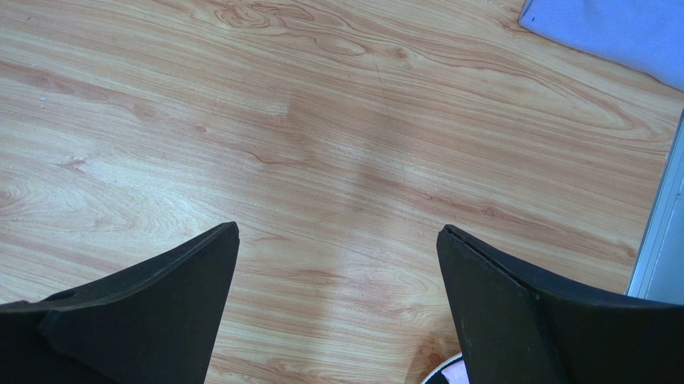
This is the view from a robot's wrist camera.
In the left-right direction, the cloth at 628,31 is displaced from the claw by 24 centimeters right.
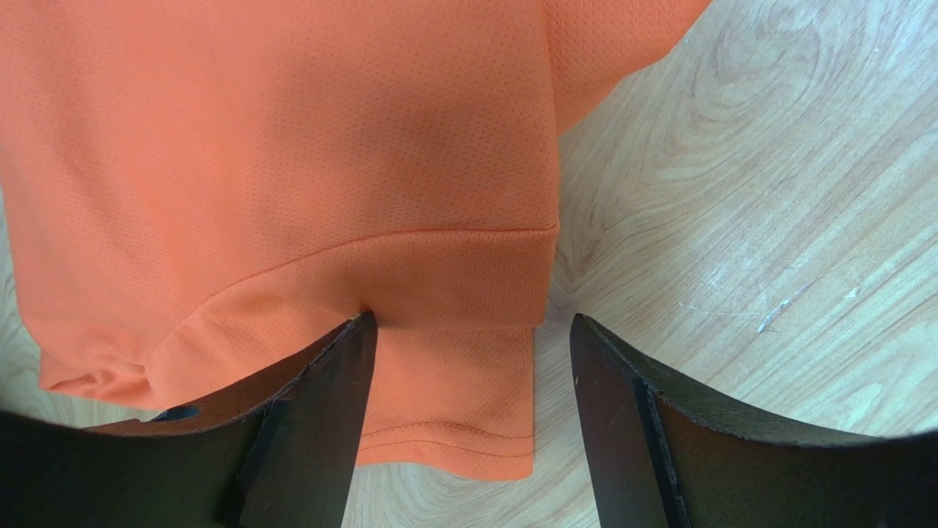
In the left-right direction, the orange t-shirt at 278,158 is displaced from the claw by 6 centimeters left.
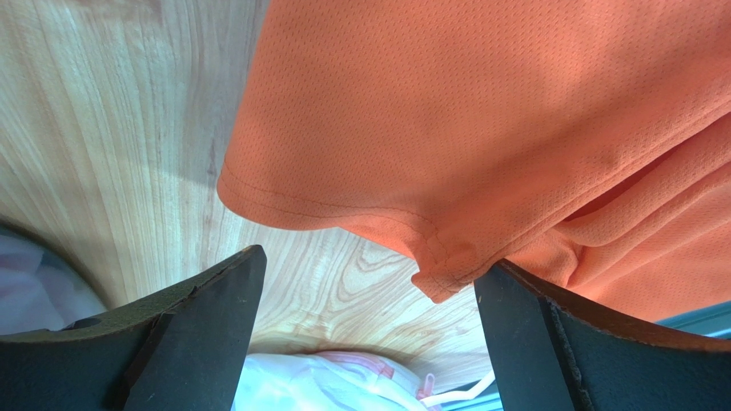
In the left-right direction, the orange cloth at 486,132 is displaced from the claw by 4 centimeters right.
